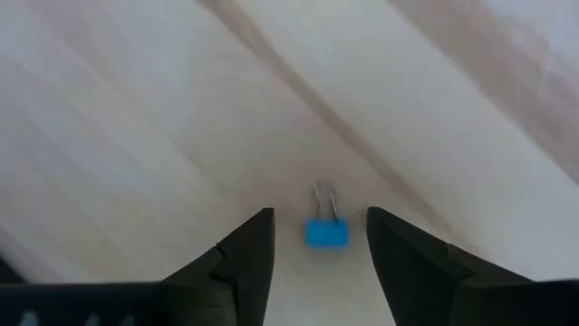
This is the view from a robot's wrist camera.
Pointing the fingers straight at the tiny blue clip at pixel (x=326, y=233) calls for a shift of 3 mm right and 7 mm down.
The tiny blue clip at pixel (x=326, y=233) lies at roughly 111 mm from the camera.
